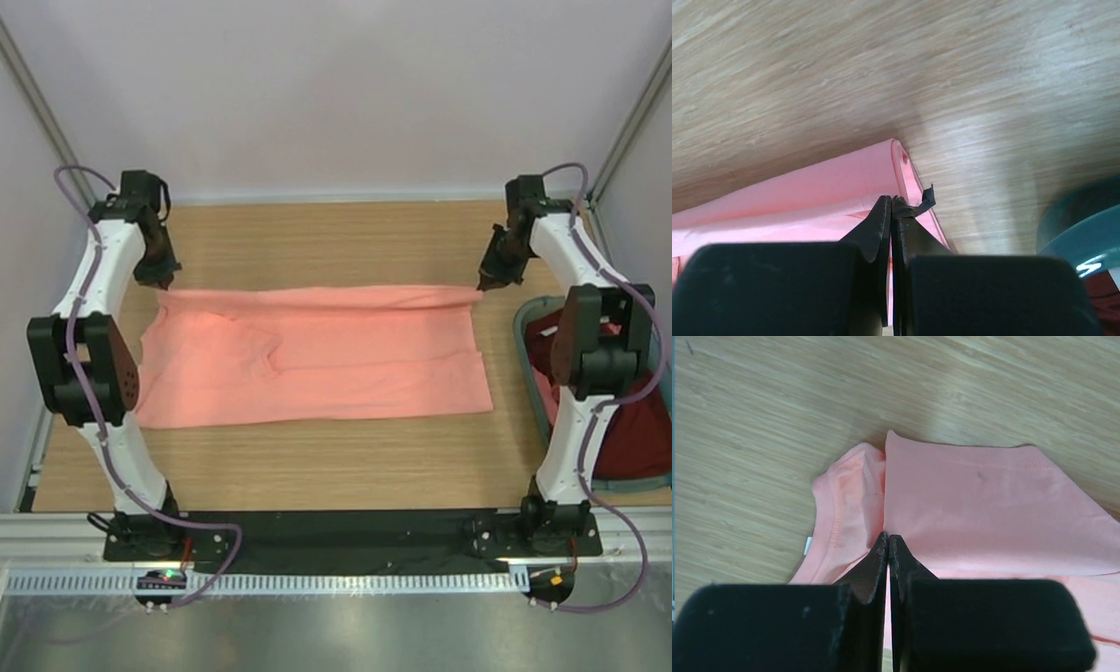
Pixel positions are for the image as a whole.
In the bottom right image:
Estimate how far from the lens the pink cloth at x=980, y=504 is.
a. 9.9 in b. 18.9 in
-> a
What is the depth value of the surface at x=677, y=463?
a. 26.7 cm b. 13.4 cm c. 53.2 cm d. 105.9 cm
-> a
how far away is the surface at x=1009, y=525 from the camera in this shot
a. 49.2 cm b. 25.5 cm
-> b
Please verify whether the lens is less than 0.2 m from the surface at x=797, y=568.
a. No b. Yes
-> a
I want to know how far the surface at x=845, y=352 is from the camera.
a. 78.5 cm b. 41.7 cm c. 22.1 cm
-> c
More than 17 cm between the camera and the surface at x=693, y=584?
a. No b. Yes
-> b
